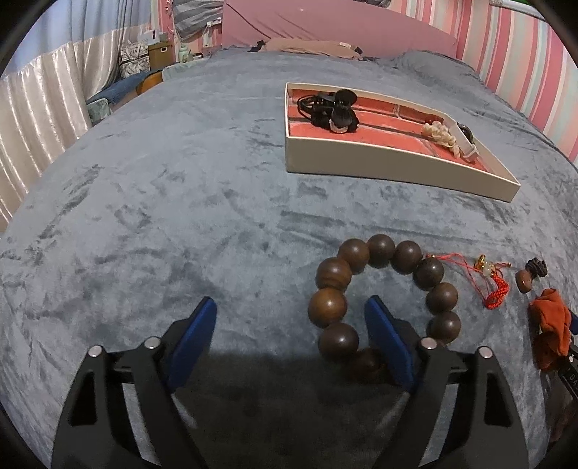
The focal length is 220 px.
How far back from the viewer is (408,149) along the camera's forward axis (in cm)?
23.9

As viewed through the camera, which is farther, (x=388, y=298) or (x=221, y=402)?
(x=388, y=298)

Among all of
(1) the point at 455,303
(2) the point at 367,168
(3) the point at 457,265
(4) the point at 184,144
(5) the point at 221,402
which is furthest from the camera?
(4) the point at 184,144

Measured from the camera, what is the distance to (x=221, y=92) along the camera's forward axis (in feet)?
1.217

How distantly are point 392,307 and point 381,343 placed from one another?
0.036m

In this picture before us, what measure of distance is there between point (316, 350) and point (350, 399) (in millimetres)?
32

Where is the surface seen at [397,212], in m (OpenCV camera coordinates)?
(0.086, -0.019, 0.163)

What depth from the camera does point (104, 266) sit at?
0.118 m

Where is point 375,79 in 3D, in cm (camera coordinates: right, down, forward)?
(28.5, -52.5, 56.9)

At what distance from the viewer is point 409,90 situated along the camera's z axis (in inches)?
22.46

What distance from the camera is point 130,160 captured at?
202 millimetres

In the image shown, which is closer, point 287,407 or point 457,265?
point 287,407

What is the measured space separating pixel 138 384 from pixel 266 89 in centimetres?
47.9

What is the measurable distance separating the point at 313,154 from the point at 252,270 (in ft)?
0.344

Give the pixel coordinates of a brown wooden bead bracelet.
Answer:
(383, 292)

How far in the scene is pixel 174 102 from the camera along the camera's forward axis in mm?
341

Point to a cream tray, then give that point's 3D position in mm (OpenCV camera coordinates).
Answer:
[390,168], at (90, -61, 178)

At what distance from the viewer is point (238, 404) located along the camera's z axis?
0.081m

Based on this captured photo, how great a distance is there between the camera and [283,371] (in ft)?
0.307
